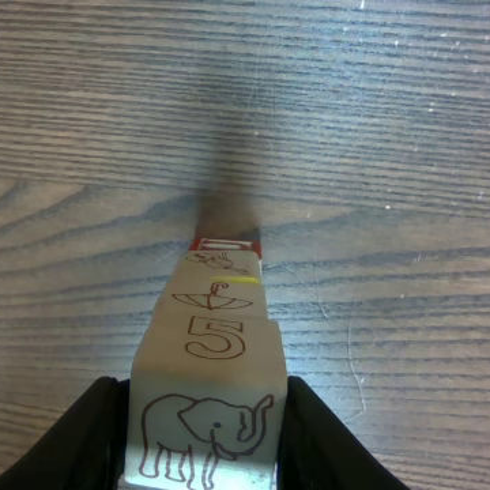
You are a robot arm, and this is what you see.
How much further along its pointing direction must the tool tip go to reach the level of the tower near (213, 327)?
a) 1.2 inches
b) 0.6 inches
b) 0.6 inches
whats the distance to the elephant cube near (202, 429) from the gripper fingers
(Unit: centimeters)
1.1 centimeters
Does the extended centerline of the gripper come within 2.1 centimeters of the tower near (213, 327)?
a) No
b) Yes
b) Yes
